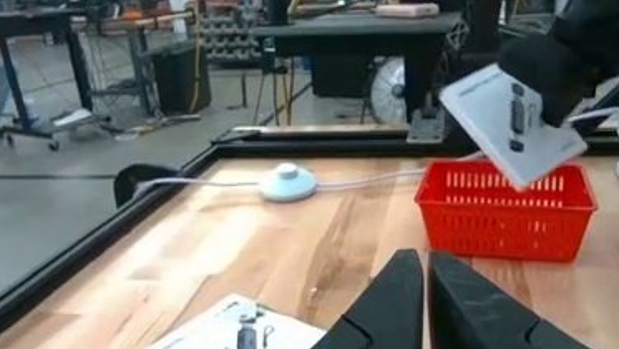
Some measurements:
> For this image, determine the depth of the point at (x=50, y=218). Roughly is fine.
2.5m.
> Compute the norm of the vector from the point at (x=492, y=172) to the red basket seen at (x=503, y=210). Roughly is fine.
0.1m.
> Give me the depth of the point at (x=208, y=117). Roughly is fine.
3.8m.
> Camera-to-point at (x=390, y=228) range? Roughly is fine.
0.6m.
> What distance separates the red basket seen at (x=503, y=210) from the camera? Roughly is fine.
0.5m.
